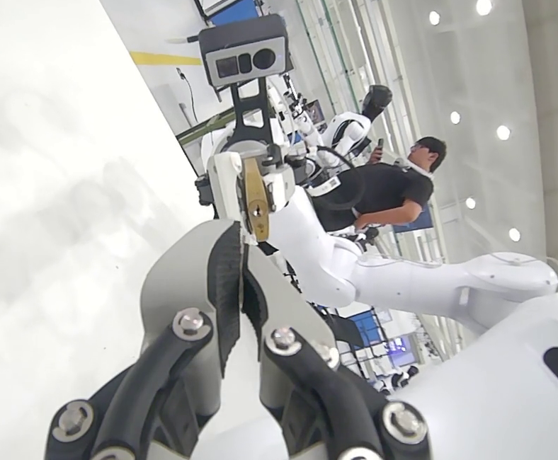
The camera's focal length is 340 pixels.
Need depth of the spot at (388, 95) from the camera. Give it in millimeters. 2619 millimeters.
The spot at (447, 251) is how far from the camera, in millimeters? 6220 millimeters.
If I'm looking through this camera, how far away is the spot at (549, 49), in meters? 3.85 meters.
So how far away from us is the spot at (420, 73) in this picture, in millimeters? 5459 millimeters.
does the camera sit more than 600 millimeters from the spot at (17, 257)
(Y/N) N.
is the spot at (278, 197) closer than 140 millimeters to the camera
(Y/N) N.
